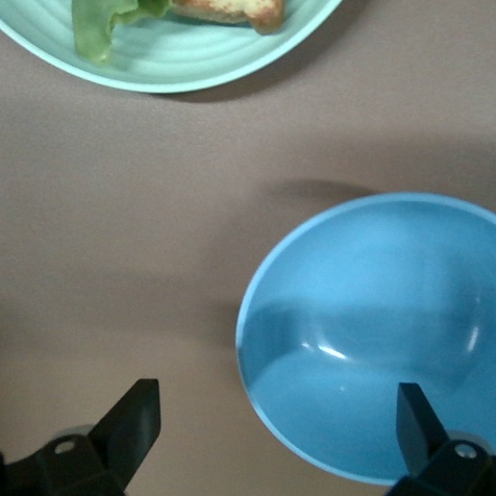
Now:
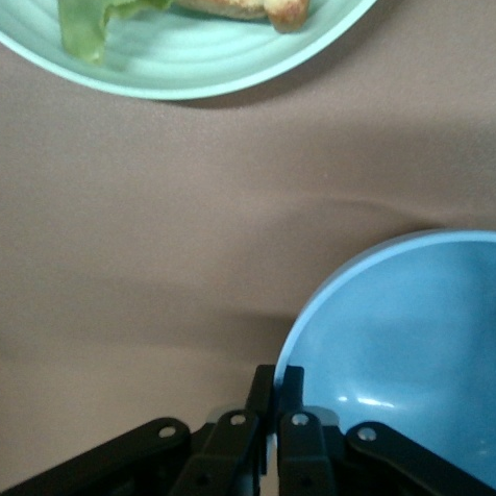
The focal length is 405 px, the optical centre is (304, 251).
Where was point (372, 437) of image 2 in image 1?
on the gripper
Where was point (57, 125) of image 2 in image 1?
[70, 120]
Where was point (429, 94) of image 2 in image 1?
[394, 85]
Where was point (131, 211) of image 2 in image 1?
[135, 195]
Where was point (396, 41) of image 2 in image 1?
[363, 39]
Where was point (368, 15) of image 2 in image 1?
[337, 17]
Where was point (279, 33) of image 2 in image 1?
[260, 35]
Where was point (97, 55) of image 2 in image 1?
[104, 56]
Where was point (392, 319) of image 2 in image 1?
[368, 288]
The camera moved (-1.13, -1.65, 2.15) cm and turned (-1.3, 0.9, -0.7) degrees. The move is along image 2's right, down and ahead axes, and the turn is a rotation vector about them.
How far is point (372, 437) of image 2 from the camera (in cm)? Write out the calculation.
Same point in image 1: it moves with the camera, so can't triangulate
Depth ≈ 10.8 cm
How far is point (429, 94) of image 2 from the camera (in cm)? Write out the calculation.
Same point in image 1: (394, 85)
Lens distortion: small
Corrected for the turn = (394, 85) rotated by (1.3, -0.9, 0.7) degrees = (390, 76)
Shift in x = 390 - 429 = -39 px
Pixels from centre = 390 - 304 = 86 px
Depth = (focal length × move right - pixels from centre × move ahead) / shift = (405 × (-1.13) - 86 × 2.15) / (-39) = (-457.65 - 184.9) / (-39) = -642.55 / (-39) = 16.5 cm
